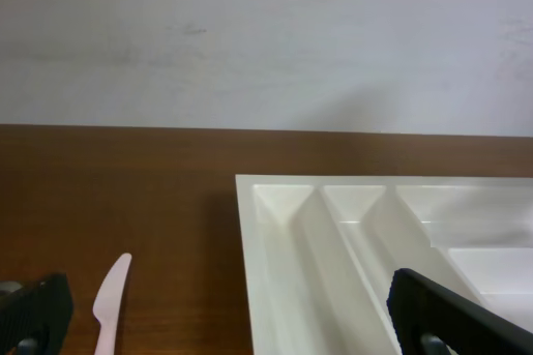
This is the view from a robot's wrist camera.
State whether the knife at x=109, y=298 appears left or right of the gripper.
A) left B) right
A) left
Is the knife at x=109, y=298 higher or lower than the gripper's aim point in the wrist camera, and by what distance?
A) 15 cm up B) 15 cm down
B) 15 cm down
Give me the range from the camera to the knife at x=109, y=298.
A) 17 cm B) 28 cm
B) 28 cm
